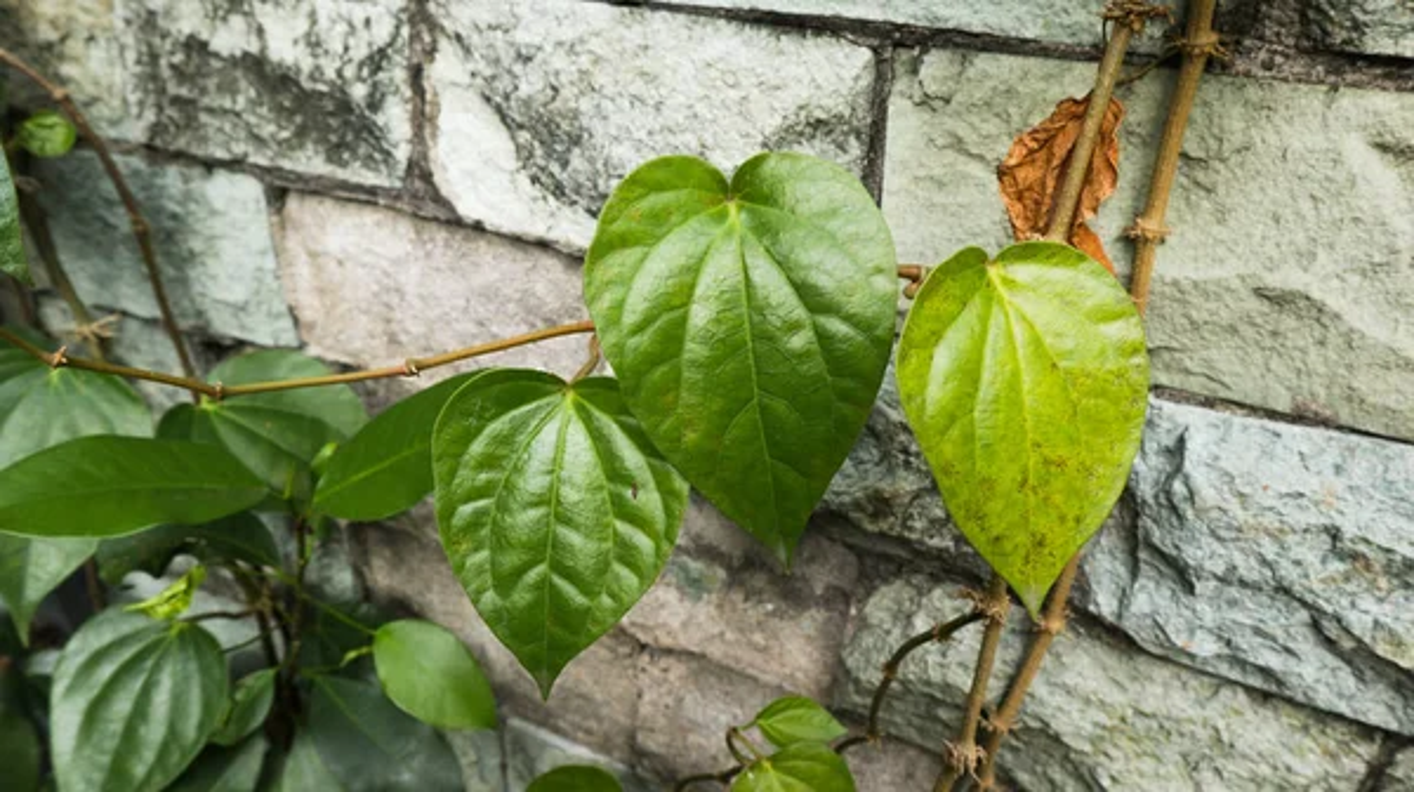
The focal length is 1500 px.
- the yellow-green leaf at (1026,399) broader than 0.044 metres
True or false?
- true
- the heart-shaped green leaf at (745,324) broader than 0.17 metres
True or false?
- false
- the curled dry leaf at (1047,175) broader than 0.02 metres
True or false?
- true
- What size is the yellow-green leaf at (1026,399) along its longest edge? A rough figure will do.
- about 0.12 metres
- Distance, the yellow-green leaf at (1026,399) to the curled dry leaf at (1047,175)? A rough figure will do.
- about 0.11 metres
